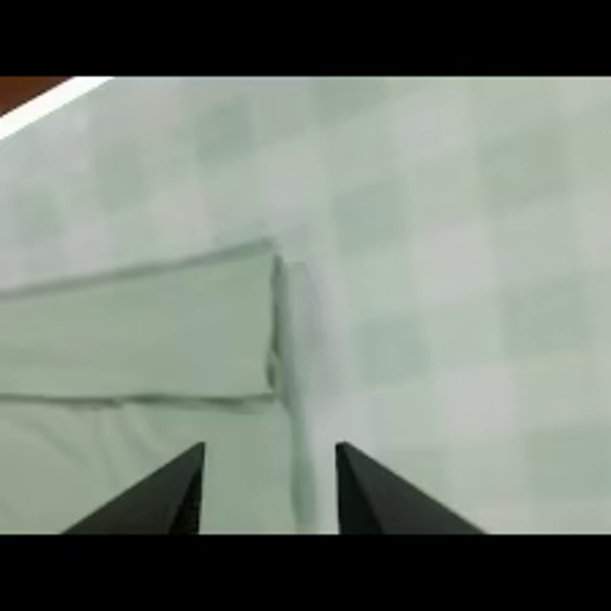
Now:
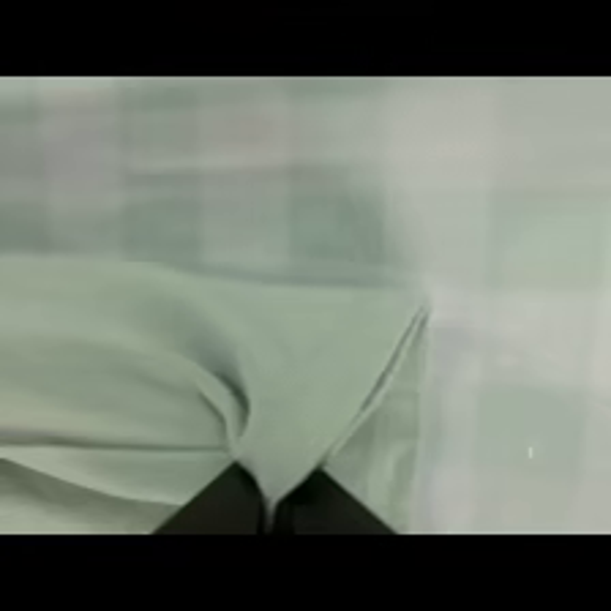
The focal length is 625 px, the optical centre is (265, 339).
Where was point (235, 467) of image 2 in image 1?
on the gripper
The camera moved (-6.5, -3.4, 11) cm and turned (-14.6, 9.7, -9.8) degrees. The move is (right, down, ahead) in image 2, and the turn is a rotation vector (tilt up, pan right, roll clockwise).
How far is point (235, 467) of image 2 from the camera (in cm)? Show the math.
Same point in image 1: it moves with the camera, so can't triangulate
Estimated depth ~ 17.0 cm
